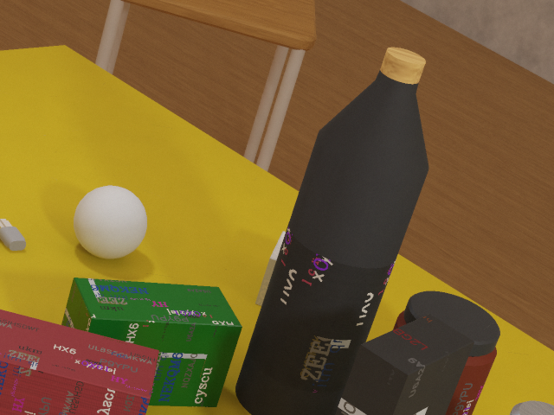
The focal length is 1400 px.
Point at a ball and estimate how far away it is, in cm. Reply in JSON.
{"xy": [110, 222], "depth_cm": 124.4}
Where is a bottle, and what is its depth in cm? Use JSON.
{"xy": [338, 247], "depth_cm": 104.8}
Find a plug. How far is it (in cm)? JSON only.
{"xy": [11, 236], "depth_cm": 124.7}
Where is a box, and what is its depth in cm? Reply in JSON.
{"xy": [166, 327], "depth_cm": 106.0}
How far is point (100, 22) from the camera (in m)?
4.002
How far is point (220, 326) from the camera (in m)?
1.078
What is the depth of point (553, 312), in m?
3.128
